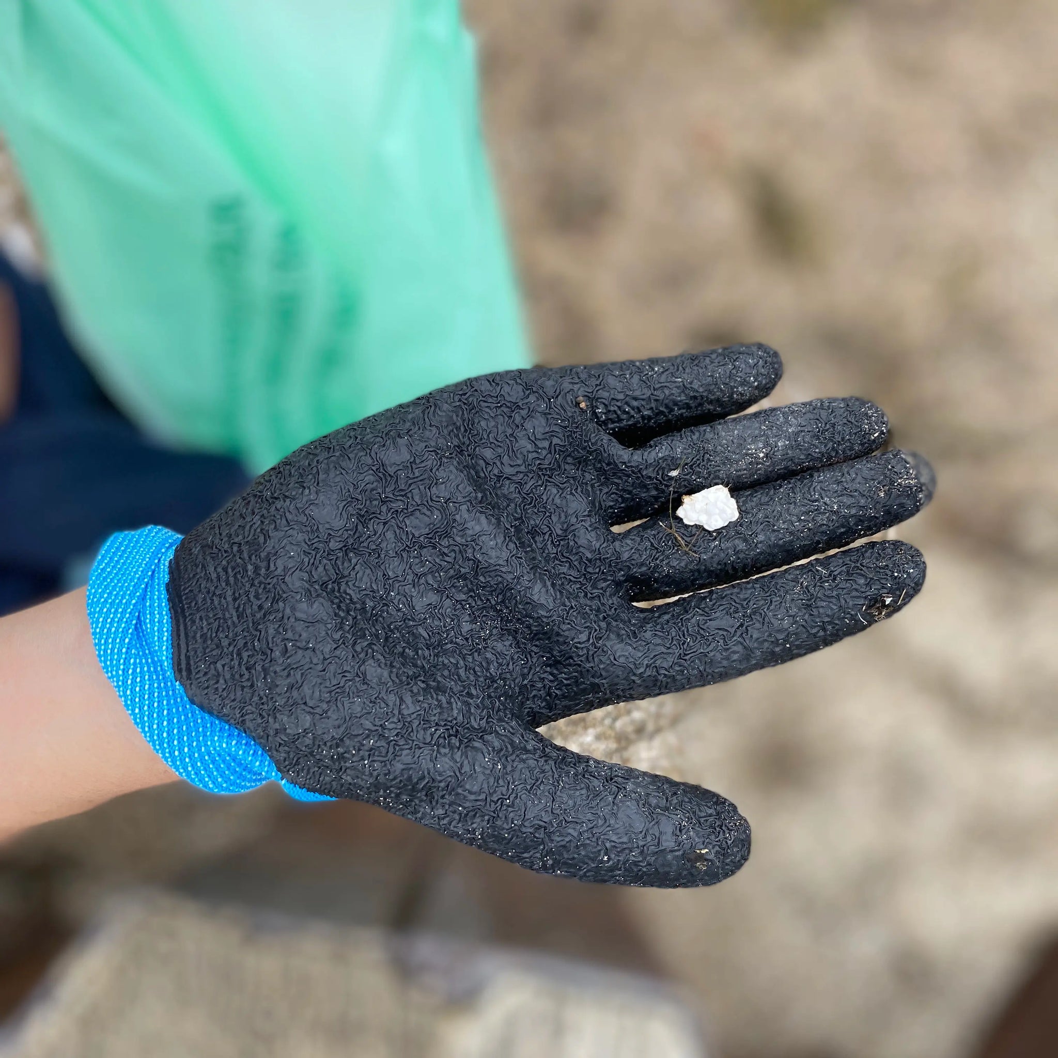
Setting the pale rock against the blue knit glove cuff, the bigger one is the blue knit glove cuff.
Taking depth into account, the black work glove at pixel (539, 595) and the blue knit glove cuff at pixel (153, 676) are 96 millimeters apart.
